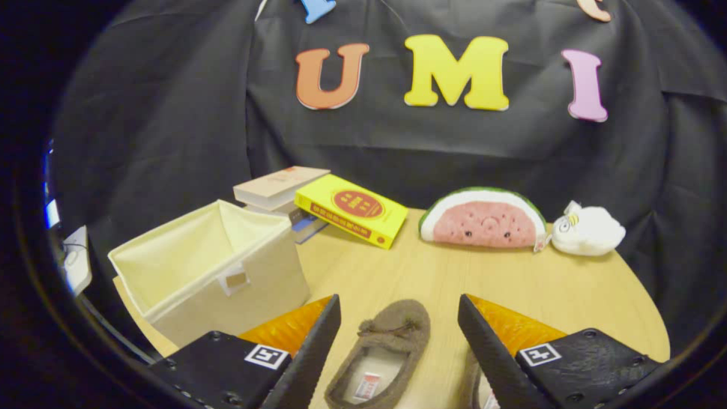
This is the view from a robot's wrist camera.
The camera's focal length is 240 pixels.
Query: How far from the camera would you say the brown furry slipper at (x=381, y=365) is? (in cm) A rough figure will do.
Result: 23
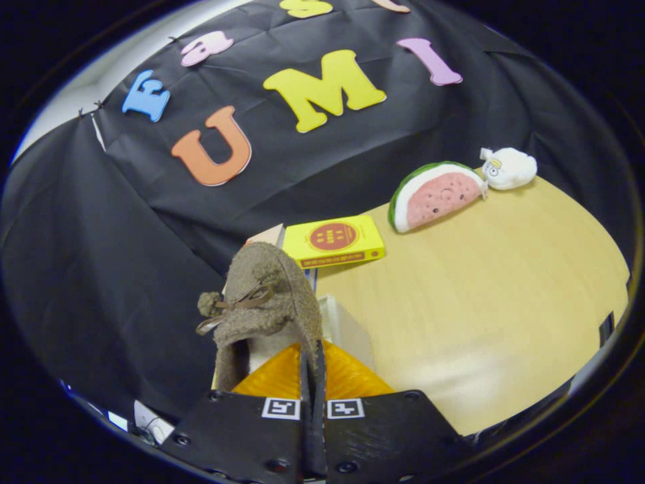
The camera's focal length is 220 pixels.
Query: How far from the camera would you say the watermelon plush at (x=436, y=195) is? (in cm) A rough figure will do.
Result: 49
